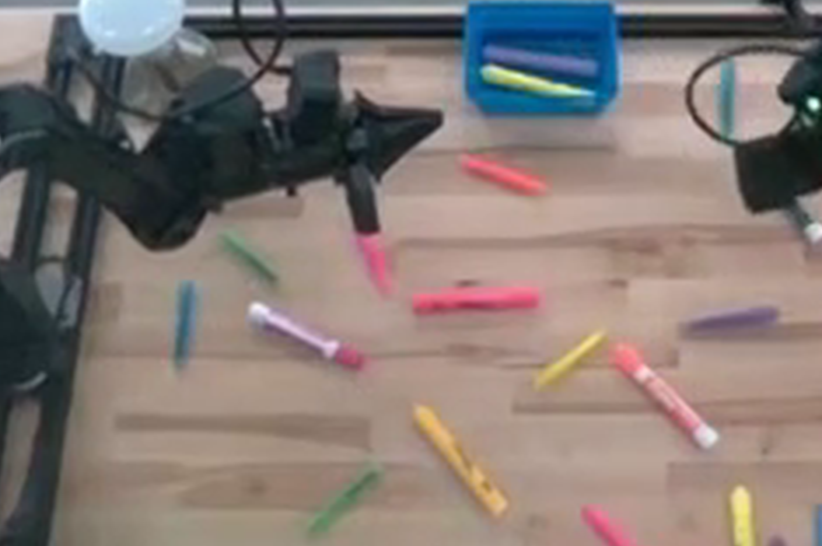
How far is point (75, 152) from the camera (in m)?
0.793
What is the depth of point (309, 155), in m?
0.948
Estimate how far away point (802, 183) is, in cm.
97.2
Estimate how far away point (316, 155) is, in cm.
94.9
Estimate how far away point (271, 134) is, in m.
0.946
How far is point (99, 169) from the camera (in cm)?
82.6
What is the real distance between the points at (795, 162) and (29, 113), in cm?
61.3
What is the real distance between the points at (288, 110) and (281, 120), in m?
0.011
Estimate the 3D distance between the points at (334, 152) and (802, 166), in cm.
40.4
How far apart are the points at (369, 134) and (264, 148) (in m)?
0.089
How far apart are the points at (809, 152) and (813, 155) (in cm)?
1.4
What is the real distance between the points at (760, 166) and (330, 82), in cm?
36.9
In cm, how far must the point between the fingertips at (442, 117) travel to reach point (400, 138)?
4.3
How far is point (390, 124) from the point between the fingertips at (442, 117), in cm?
5.0
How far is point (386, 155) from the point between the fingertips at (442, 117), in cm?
6.1
